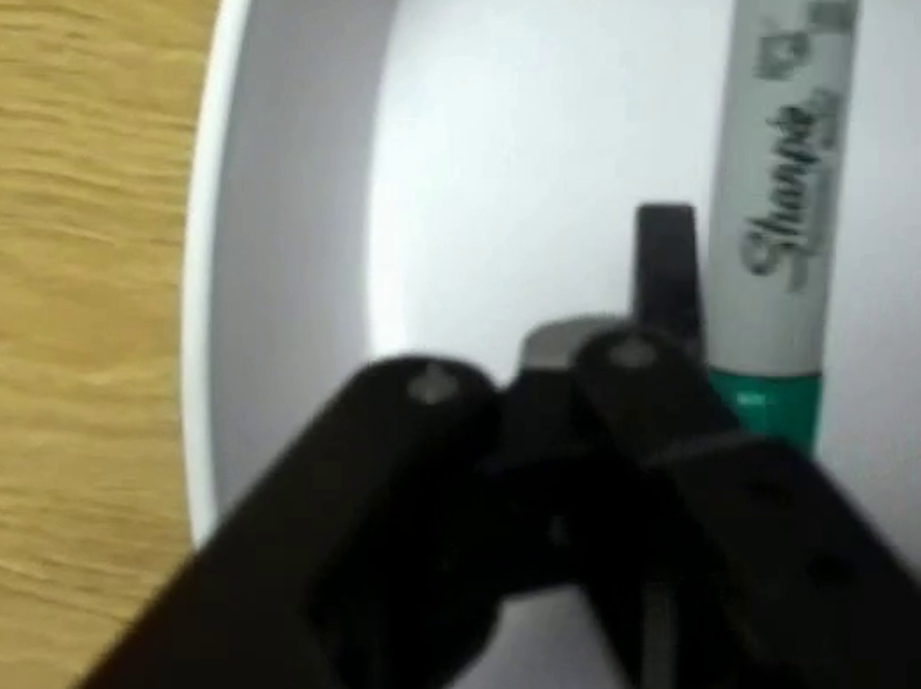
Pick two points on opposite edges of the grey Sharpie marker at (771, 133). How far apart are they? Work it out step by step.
True size ≈ 1.9 cm
Edges: (721, 129), (844, 141)
Size in the image = √((844 - 721)² + (141 - 129)²) = 124 px
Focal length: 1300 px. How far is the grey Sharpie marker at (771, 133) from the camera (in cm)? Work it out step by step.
Depth = focal length × true size / size in the image = 1300 × 1.9 / 124 = 19.9 cm
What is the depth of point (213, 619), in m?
0.092
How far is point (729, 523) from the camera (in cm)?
9.5
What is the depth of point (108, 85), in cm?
23.2
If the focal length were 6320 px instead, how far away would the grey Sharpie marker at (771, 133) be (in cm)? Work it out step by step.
Depth = focal length × true size / size in the image = 6320 × 1.9 / 124 = 96.8 cm
